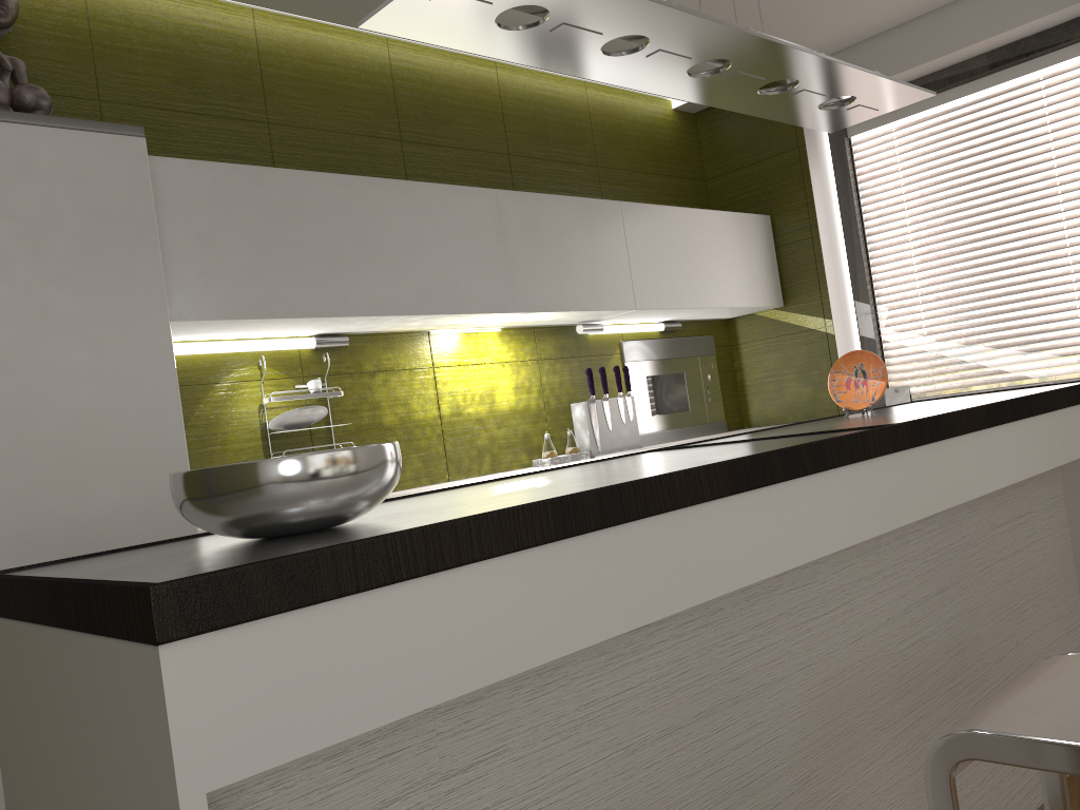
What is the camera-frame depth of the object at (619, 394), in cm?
378.7
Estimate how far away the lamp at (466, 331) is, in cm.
347.4
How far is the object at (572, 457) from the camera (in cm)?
363.1
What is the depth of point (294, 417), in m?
2.842
